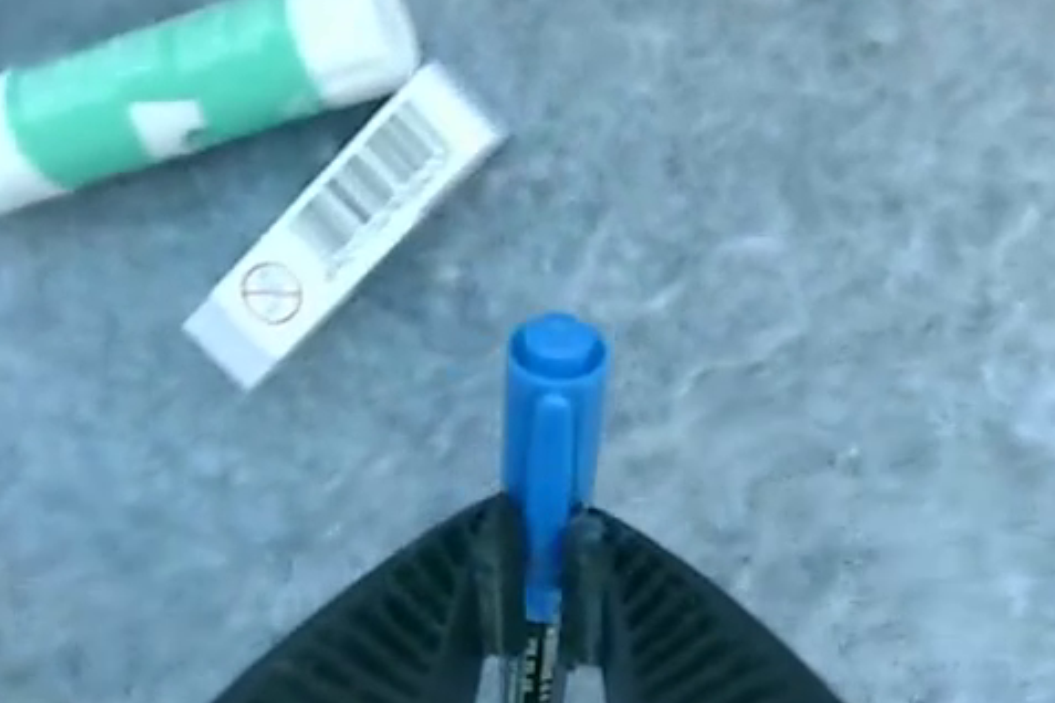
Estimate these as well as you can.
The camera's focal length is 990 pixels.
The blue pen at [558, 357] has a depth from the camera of 11 centimeters.
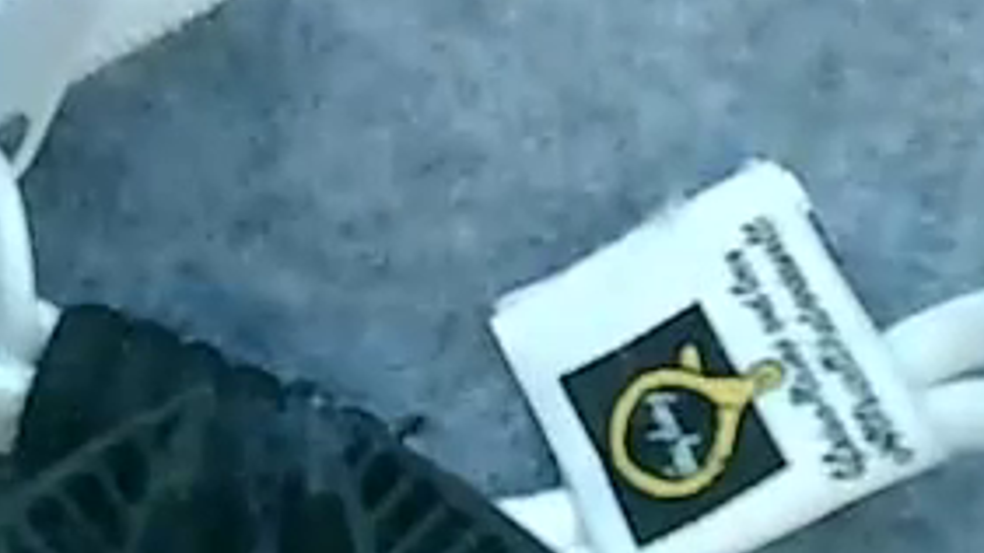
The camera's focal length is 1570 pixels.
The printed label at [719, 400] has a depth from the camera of 13 centimeters.
